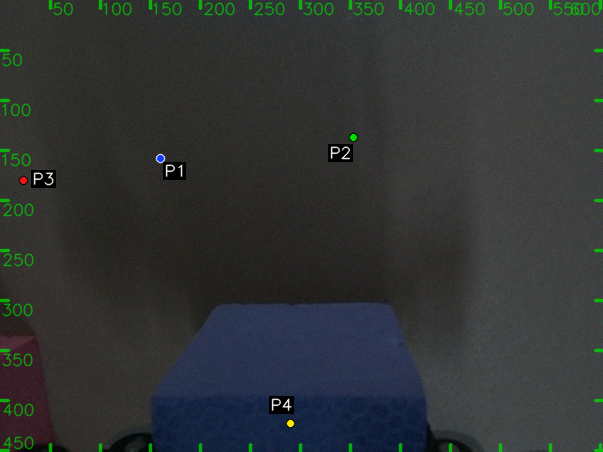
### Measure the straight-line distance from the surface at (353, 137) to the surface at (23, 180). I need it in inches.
approx. 5 inches

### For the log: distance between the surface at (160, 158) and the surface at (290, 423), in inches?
approx. 4 inches

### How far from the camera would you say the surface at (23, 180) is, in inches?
approx. 7 inches

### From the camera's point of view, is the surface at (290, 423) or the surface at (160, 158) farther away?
the surface at (160, 158)

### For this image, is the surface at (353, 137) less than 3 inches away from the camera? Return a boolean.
false

